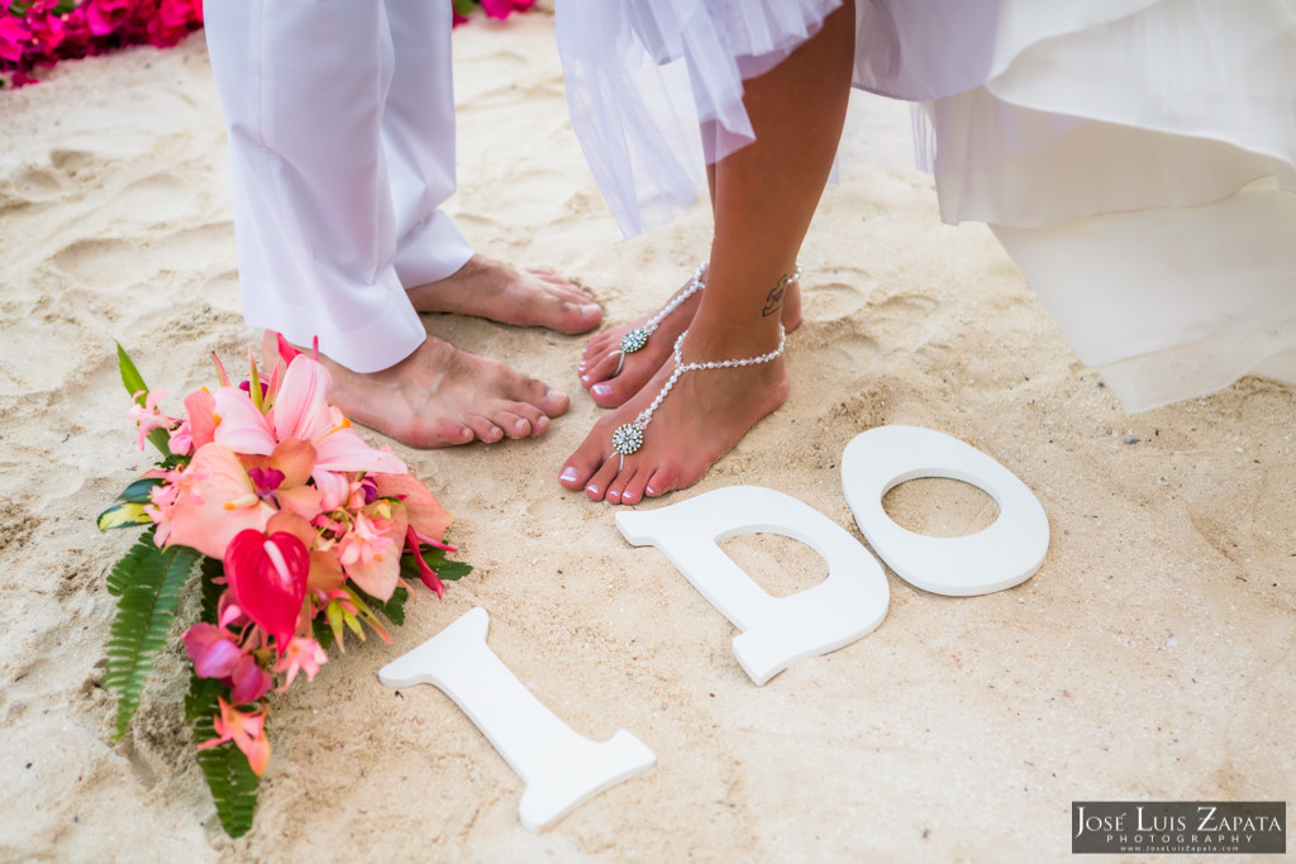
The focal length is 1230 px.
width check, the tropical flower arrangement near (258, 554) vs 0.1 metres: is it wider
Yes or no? Yes
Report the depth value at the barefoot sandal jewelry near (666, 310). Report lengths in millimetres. 1143 millimetres
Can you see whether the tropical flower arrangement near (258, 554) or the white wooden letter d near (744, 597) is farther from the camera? The white wooden letter d
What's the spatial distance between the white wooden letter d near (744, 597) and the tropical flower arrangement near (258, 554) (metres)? 0.351 metres
